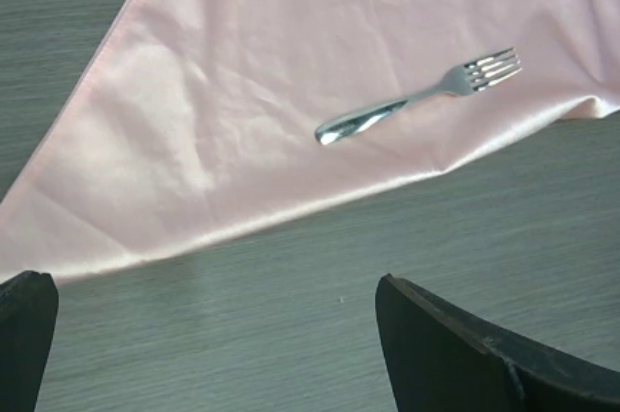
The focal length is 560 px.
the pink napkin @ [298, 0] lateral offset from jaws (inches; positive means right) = +2
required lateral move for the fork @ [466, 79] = right
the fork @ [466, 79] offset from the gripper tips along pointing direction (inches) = 10
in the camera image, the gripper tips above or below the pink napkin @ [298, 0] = below
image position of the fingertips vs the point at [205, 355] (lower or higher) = higher
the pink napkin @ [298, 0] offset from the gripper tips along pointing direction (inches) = 11
